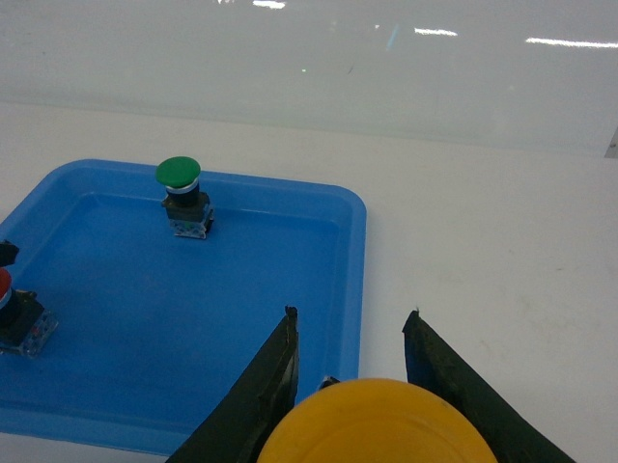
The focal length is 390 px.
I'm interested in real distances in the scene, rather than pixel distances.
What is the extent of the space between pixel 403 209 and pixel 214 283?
0.215 meters

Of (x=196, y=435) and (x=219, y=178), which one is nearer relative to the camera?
(x=196, y=435)

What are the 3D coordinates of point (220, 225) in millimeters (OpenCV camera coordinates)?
(-97, -17, 396)

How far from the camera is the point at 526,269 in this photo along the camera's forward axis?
0.379 m

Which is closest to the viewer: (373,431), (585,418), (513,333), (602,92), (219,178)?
(373,431)

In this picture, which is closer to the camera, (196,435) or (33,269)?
(196,435)

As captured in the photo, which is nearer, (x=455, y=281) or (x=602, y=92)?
(x=455, y=281)

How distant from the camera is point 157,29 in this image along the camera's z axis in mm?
498

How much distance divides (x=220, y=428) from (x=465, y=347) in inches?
11.74

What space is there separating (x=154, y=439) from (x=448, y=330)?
0.235 m

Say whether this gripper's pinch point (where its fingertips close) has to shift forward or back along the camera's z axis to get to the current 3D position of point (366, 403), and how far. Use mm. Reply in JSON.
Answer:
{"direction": "back", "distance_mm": 37}

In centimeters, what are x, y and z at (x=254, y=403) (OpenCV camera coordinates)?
(-1.1, 2.8, 6.8)

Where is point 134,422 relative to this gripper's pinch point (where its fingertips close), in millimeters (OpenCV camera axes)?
(-135, 103, 167)

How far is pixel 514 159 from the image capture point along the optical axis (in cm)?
50.5

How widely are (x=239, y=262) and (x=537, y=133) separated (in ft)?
1.443

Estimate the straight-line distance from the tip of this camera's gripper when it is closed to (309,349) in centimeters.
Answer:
21.8

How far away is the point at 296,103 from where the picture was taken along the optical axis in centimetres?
53.4

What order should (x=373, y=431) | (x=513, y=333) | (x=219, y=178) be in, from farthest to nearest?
(x=219, y=178), (x=513, y=333), (x=373, y=431)

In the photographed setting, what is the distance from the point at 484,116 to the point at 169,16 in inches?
16.93

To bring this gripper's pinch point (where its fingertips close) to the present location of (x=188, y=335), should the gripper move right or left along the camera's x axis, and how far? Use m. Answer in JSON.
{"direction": "left", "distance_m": 0.113}

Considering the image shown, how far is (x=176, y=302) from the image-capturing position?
33.6 cm

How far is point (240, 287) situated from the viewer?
348 millimetres

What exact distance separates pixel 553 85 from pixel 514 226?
21.9cm

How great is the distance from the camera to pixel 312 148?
0.503 m

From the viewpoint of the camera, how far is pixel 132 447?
0.234m

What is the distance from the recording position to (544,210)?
0.439m

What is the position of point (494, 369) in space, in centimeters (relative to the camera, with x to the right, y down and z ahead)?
(14.2, 10.3, 30.8)
